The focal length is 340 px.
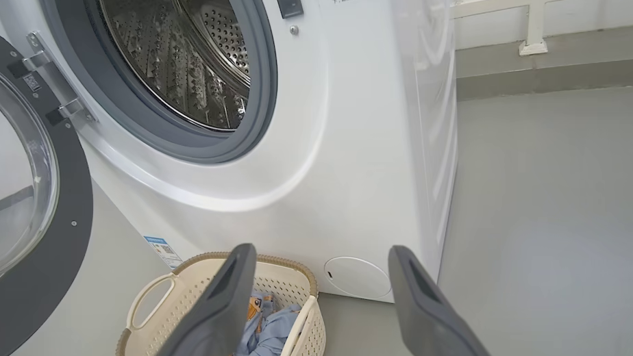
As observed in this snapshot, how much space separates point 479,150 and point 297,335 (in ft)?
2.081

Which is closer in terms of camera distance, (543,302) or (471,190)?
(543,302)

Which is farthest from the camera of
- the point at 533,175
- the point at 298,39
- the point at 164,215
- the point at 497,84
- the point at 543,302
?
the point at 497,84

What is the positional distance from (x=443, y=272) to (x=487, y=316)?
0.097 m

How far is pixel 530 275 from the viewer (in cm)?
50.8

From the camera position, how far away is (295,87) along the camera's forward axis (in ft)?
1.140

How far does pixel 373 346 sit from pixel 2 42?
24.56 inches

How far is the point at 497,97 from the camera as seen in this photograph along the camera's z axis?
977mm

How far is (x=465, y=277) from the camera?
535 mm

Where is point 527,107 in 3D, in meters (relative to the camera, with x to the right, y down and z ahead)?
(0.552, -0.184, 0.898)

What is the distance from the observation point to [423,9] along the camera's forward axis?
0.350m

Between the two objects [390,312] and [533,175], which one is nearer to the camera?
[390,312]

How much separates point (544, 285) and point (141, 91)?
0.657m

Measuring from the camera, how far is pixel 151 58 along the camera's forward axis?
51.7 centimetres

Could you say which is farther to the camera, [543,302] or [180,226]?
[180,226]

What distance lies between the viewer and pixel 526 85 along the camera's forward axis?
0.937 meters

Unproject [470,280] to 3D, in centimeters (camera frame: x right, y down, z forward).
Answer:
(24.4, 16.2, 52.8)

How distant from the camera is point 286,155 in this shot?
41.0 cm

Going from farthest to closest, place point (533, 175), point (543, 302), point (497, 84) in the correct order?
point (497, 84)
point (533, 175)
point (543, 302)

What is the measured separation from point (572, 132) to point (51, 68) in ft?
3.213

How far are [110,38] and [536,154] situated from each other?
2.672 ft

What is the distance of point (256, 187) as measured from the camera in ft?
1.545

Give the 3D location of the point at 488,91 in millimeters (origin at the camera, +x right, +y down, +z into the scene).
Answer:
(485, -243, 974)
